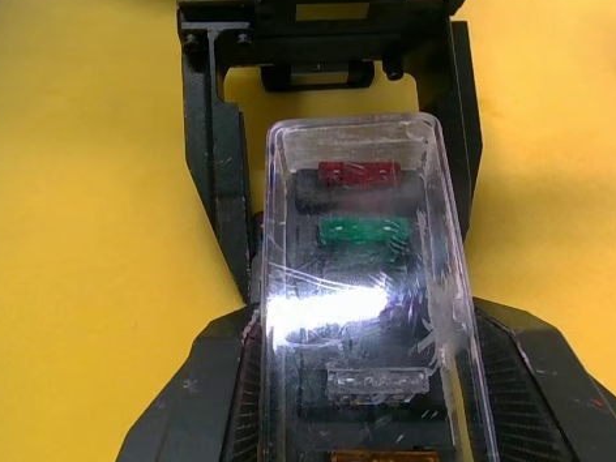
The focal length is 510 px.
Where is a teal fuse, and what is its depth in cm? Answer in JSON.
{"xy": [336, 229], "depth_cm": 10.2}
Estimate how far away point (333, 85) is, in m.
0.163
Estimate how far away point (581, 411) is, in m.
0.063
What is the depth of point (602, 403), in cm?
6.4
